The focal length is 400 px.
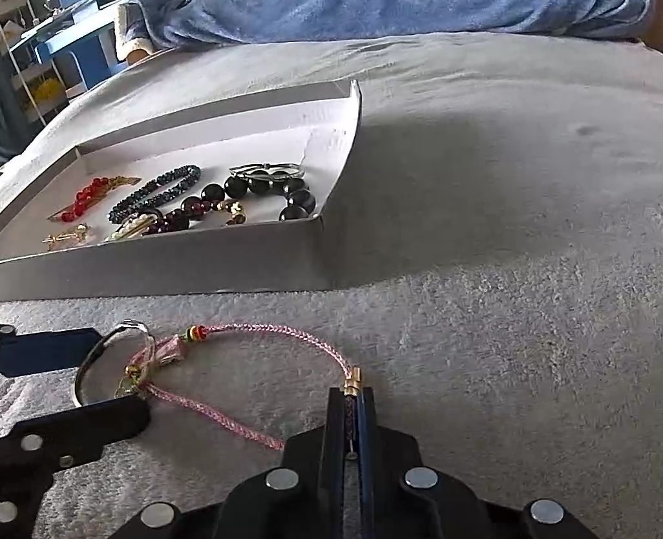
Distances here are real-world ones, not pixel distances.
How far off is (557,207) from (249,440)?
186 mm

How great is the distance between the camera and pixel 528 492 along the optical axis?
8.9 cm

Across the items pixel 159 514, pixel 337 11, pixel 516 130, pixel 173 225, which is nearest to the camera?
pixel 159 514

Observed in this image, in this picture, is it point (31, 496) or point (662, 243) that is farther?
point (662, 243)

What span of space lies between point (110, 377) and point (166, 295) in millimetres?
50

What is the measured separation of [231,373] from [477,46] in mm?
629

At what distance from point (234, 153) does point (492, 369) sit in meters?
0.248

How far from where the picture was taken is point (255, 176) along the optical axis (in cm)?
22.7

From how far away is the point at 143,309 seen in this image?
17.8 cm

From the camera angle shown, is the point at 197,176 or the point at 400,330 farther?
the point at 197,176

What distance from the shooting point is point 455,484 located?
2.79 inches

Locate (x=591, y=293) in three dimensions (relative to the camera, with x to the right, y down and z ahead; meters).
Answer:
(0.108, 0.008, 0.140)

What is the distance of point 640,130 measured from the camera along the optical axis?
10.17 inches

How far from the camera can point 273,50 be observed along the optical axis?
0.733 m

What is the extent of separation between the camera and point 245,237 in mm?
151

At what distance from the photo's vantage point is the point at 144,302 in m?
0.182

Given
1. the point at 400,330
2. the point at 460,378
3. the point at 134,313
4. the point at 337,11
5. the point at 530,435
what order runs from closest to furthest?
the point at 530,435 → the point at 460,378 → the point at 400,330 → the point at 134,313 → the point at 337,11

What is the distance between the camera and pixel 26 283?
0.627 feet

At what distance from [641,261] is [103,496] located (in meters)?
0.248

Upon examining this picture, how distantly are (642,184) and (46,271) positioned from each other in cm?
36.2

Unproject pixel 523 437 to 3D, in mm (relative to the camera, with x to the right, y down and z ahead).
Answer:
(58, 50, 103)

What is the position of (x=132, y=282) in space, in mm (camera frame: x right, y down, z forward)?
(-98, 4, 178)

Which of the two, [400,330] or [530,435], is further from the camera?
[400,330]
